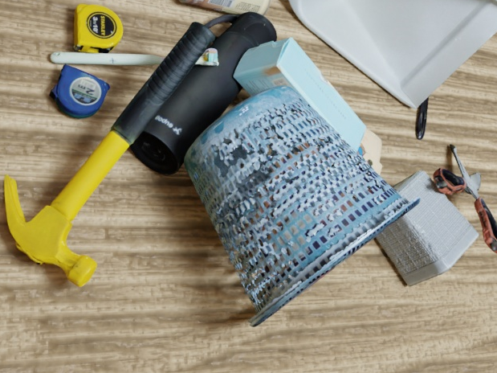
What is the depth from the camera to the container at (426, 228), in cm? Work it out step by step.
Opposite edges: (394, 185), (458, 259)
Real size across the line of sight ≈ 12.9 cm
Apparent size = √((458 − 394)² + (259 − 185)²) = 98 px
Focal length ≈ 740 px
Distance = focal length × real size ÷ apparent size = 740 × 12.9 ÷ 98 = 97.4 cm
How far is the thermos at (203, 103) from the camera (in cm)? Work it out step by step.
Opposite edges: (265, 17), (147, 166)
Real size across the line of sight ≈ 23.3 cm
Apparent size = √((265 − 147)² + (166 − 17)²) = 190 px
Distance = focal length × real size ÷ apparent size = 740 × 23.3 ÷ 190 = 90.7 cm
